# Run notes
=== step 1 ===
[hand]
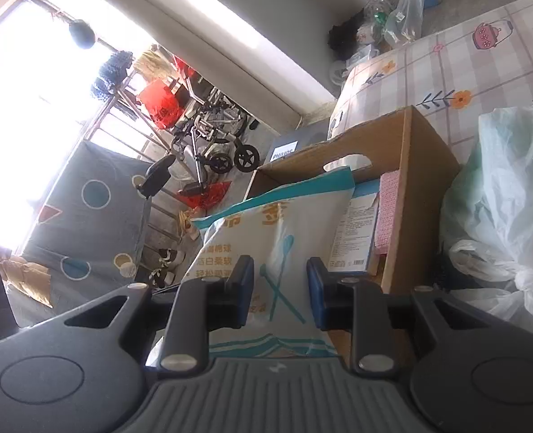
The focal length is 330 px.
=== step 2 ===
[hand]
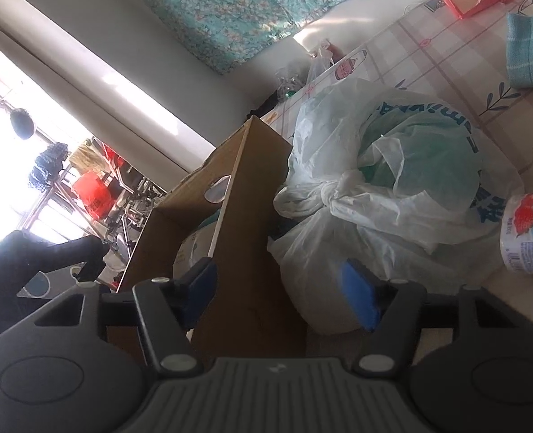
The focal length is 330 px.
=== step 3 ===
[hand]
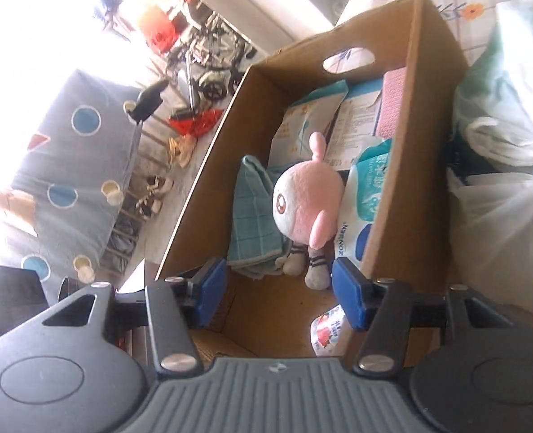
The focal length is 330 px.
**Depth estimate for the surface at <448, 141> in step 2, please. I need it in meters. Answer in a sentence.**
The camera sees the surface at <448, 141> in step 2 at a depth of 0.22 metres.

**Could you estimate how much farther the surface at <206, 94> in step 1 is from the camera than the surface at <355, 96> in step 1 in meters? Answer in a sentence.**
The surface at <206, 94> in step 1 sits deeper in the scene than the surface at <355, 96> in step 1, by 1.29 metres.

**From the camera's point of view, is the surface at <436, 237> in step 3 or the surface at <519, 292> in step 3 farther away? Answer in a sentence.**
Comparing the surface at <436, 237> in step 3 and the surface at <519, 292> in step 3, the more distant object is the surface at <436, 237> in step 3.

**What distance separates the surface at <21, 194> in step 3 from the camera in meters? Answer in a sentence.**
The camera's distance to the surface at <21, 194> in step 3 comes out to 1.50 metres.

